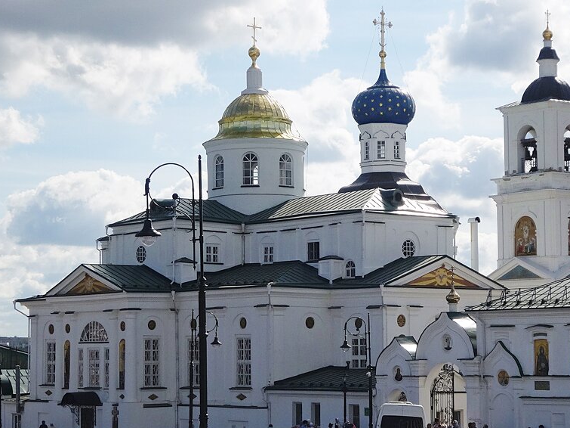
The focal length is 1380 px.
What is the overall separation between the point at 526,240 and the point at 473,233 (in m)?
4.94

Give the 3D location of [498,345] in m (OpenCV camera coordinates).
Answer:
(6.84, 4.20, 43.90)

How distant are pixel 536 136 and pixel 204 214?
54.4ft

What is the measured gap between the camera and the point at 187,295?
58547 mm

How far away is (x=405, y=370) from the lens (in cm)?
4708

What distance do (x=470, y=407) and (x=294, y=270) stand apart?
1488cm

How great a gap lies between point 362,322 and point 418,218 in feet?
20.5

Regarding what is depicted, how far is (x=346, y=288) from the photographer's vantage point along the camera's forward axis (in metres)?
55.8

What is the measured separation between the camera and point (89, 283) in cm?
6008

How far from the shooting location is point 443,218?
59.9 m

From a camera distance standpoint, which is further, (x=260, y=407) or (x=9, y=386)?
(x=9, y=386)

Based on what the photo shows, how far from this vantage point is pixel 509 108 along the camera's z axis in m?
66.5

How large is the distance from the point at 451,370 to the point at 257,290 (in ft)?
35.4

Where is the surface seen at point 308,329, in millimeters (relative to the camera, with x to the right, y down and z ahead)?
(952, 4682, 55962)

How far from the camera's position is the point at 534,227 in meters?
66.2

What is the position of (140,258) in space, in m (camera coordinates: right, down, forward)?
(-6.57, 2.04, 62.58)

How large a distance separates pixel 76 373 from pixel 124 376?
340 cm

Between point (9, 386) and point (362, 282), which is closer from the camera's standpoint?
point (362, 282)

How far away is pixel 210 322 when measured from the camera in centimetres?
5686

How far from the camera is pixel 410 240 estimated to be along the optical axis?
58.7 m
